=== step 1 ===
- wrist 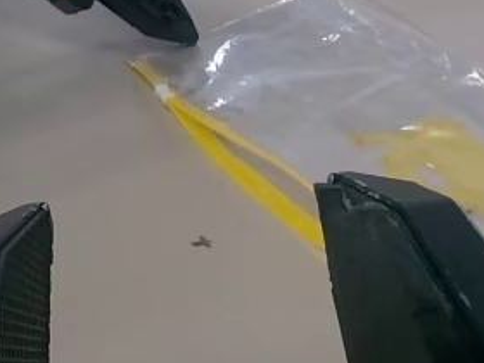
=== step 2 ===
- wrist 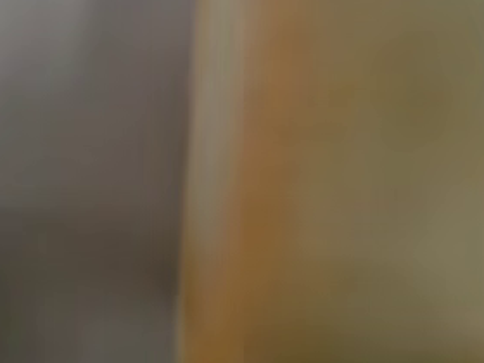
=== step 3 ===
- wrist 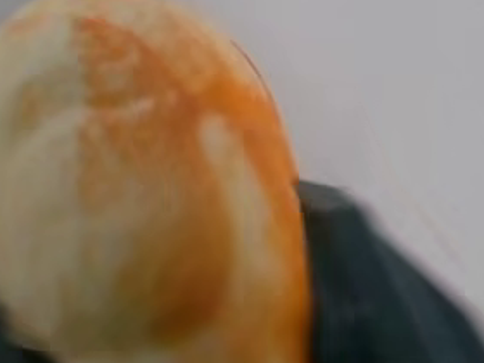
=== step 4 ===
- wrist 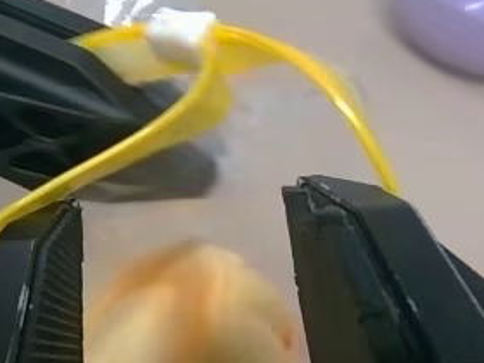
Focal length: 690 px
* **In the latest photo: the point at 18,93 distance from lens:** 0.099m
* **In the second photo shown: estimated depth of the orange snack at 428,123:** 0.067m
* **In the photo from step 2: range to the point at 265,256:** 0.070m
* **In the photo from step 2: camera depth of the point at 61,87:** 0.109m
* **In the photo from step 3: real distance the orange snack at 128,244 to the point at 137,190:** 0.005m
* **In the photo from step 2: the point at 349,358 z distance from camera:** 0.067m
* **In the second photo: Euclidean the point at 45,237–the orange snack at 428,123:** 0.060m
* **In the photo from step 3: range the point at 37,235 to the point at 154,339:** 0.014m
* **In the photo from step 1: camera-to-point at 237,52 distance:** 0.402m
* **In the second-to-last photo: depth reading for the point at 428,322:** 0.067m
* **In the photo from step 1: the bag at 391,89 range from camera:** 0.381m
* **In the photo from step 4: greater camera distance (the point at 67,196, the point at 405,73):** The point at 405,73
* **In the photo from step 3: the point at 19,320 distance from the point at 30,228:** 0.009m
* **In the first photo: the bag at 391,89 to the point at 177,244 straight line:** 0.154m
